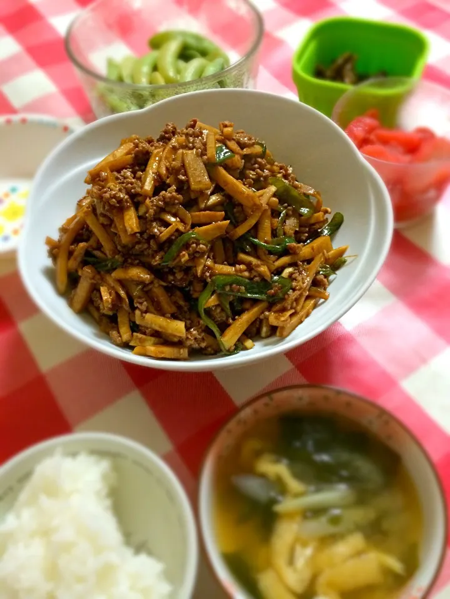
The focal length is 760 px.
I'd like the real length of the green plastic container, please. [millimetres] Maybe 95 millimetres.
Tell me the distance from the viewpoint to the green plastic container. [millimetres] Approximately 537 millimetres.
